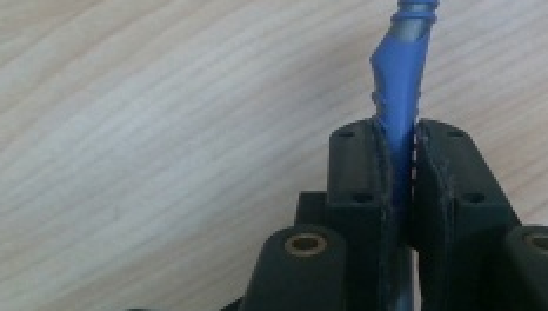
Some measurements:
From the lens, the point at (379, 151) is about ten centimetres away.
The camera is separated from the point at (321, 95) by sixteen centimetres.
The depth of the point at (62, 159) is seventeen centimetres.
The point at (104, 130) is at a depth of seventeen centimetres.
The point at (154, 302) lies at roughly fifteen centimetres from the camera.
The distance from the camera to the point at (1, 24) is nineteen centimetres.
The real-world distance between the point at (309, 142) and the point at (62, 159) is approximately eight centimetres.
